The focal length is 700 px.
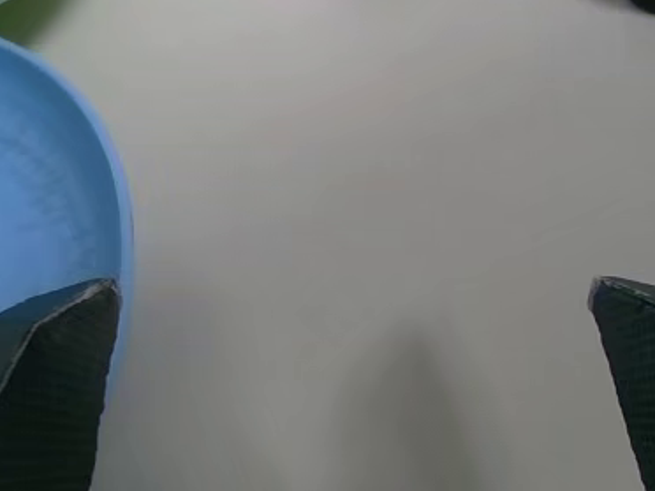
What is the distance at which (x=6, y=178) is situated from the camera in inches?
6.43

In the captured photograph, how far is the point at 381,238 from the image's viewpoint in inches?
6.32

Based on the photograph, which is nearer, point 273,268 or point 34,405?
point 34,405

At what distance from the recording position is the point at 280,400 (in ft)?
0.448

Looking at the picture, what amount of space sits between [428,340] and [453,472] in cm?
2.8

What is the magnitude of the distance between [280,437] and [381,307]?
0.035m

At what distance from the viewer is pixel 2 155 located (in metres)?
0.167

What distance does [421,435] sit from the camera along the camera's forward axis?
13.2cm

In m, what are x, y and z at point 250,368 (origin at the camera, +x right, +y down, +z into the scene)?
(-0.016, 0.025, 0.141)

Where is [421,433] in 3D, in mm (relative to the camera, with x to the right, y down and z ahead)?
(18, 36, 132)

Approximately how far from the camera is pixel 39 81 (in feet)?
0.546

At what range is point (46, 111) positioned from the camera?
16.6 cm

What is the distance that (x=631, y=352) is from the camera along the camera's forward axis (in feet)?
0.309

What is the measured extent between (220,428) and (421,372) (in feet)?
0.135

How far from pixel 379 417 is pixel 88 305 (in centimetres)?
6.6

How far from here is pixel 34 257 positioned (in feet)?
0.487

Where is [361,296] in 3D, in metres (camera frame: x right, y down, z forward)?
(0.007, 0.011, 0.151)

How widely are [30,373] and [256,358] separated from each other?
7.5 cm
